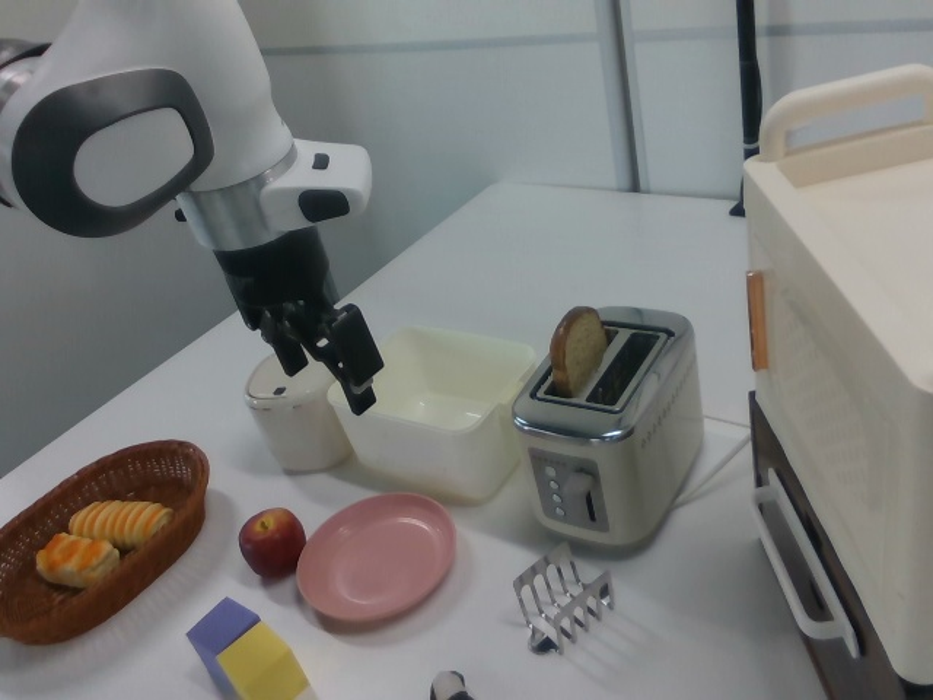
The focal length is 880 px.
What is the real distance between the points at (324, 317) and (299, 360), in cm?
12.9
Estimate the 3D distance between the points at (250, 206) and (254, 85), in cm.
7.7
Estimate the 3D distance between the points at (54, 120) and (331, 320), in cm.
22.4
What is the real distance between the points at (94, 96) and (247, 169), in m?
0.107
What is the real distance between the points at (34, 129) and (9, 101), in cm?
3.4
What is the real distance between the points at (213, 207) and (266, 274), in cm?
6.3
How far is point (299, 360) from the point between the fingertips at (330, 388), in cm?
4.5
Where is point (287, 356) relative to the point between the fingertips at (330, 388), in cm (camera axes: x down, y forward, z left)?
-2.7, 1.3, 3.8
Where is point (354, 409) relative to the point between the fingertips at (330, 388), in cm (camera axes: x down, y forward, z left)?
1.4, -4.2, -2.6
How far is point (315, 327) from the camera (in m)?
0.654
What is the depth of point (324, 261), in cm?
65.1
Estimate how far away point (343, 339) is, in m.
0.636
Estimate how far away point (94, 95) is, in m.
0.486
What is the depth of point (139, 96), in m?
0.495
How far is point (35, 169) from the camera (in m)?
0.481
